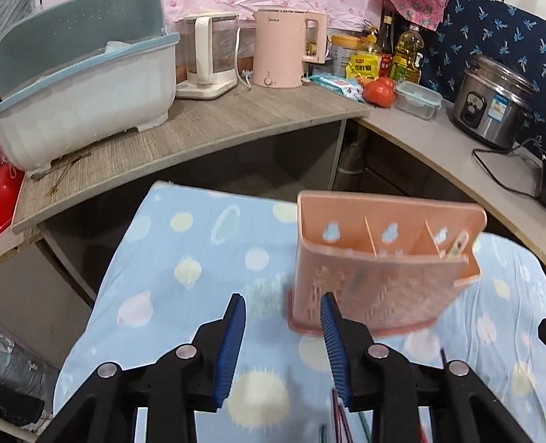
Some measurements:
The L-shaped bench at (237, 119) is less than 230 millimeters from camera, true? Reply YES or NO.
NO
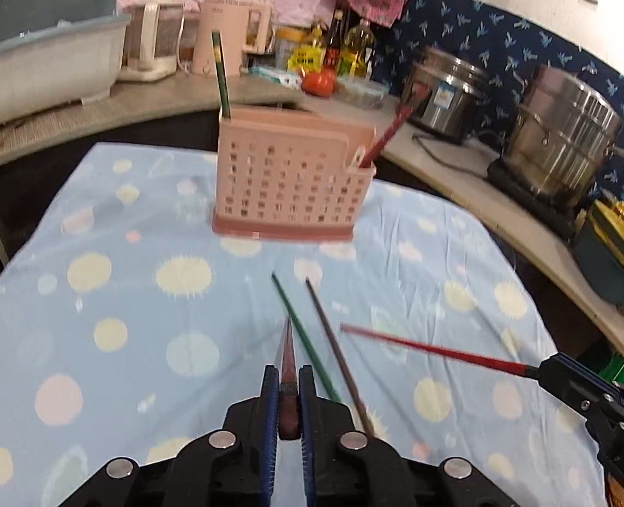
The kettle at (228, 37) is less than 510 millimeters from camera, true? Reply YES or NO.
NO
